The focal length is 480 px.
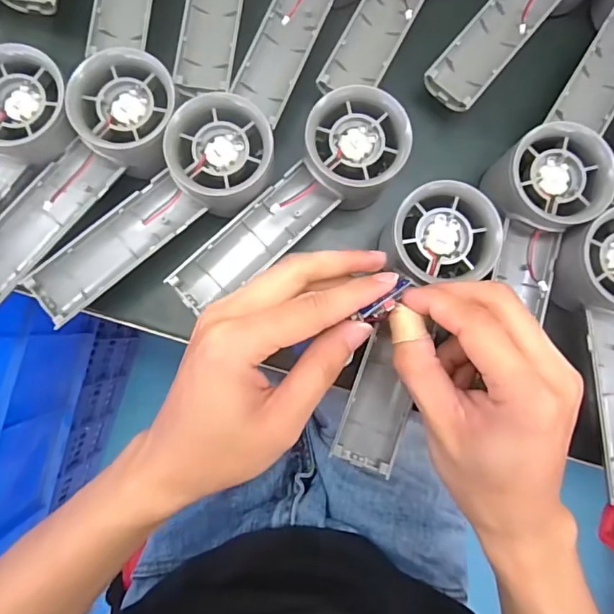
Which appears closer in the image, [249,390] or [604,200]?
[249,390]

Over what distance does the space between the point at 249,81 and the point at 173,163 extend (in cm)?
7.7

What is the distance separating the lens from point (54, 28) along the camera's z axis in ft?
1.059

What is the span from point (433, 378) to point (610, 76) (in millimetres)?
230

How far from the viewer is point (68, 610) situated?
0.275m

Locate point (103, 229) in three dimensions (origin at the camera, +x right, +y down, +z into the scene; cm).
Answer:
(-11.7, -4.5, 27.5)

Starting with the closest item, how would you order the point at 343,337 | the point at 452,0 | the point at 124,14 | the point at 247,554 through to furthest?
the point at 343,337
the point at 124,14
the point at 452,0
the point at 247,554

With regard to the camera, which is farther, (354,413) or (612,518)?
(612,518)

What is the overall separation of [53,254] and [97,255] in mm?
22

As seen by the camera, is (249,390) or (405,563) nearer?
(249,390)

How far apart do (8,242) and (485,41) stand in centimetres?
31.4

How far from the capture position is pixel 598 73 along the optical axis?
0.290 metres

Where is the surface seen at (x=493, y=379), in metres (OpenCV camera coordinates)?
(0.080, 0.030, 0.208)

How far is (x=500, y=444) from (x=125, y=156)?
24.3 centimetres

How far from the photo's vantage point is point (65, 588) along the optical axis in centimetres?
25.9

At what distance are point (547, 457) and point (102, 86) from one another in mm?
292

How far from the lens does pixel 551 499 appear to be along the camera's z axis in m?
0.236

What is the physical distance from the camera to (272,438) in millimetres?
223

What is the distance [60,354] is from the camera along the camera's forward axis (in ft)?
2.186

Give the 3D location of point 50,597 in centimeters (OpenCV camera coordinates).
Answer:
(-12.9, 14.4, 26.0)

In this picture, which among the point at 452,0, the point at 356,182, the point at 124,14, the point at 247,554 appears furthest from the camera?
the point at 247,554

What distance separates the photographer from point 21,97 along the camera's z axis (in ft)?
0.850

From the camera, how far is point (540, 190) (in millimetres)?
263
